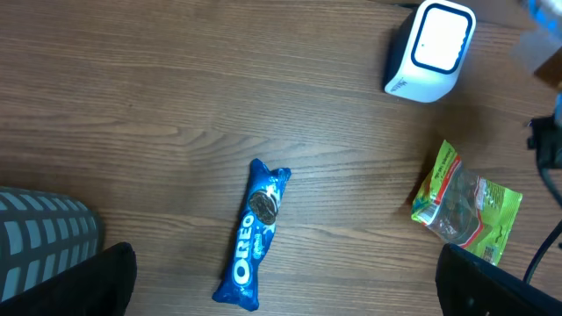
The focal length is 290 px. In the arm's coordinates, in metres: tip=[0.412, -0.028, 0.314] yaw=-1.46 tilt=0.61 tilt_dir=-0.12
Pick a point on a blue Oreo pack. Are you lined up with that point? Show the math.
Blue Oreo pack: at (237, 292)
Where the gripper would land if lowered straight down: (247, 212)
Error right in the image ≈ -0.010 m
Error up in the image ≈ -0.099 m
Image right, in the arm's axes = (cos(yaw), sin(yaw)) = (cos(-1.46), sin(-1.46)) = (0.111, -0.994)
Image up, in the arm's axes = (-sin(yaw), cos(yaw)) = (0.994, 0.111)
Move = error right · image right + error up · image up = -0.010 · (0.111, -0.994) + (-0.099) · (0.994, 0.111) = (-0.100, -0.001) m
Target = tip + move = (0.412, -0.028) + (-0.100, -0.001) = (0.312, -0.029) m
Length of the move = √((-0.100)² + (-0.001)²) = 0.100 m
Lined up (within 0.02 m)? 0.100 ≥ 0.02, so no
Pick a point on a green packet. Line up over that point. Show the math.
Green packet: at (465, 206)
Where the gripper would land if lowered straight down: (247, 212)
Error right in the image ≈ 0.321 m
Error up in the image ≈ 0.008 m
Image right, in the arm's axes = (cos(yaw), sin(yaw)) = (cos(-1.46), sin(-1.46)) = (0.111, -0.994)
Image up, in the arm's axes = (-sin(yaw), cos(yaw)) = (0.994, 0.111)
Move = error right · image right + error up · image up = 0.321 · (0.111, -0.994) + 0.008 · (0.994, 0.111) = (0.044, -0.318) m
Target = tip + move = (0.412, -0.028) + (0.044, -0.318) = (0.456, -0.346) m
Length of the move = √(0.044² + (-0.318)²) = 0.321 m
Lined up to begin with (within 0.02 m)? 0.321 ≥ 0.02, so no
